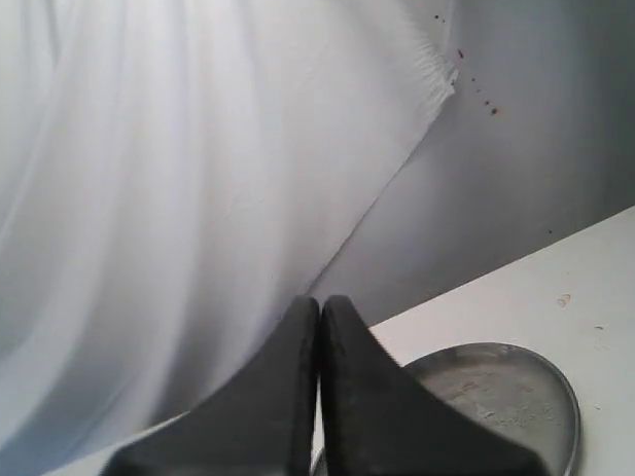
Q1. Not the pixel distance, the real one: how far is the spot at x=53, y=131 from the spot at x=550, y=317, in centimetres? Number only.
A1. 87.3

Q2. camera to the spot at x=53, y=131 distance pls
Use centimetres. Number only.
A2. 93.0

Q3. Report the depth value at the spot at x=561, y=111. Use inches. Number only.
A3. 32.0

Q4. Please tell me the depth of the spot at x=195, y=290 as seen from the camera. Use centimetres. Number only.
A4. 97.5

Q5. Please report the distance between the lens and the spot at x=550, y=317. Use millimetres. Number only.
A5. 543

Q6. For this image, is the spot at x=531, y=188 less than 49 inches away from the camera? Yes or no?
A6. Yes

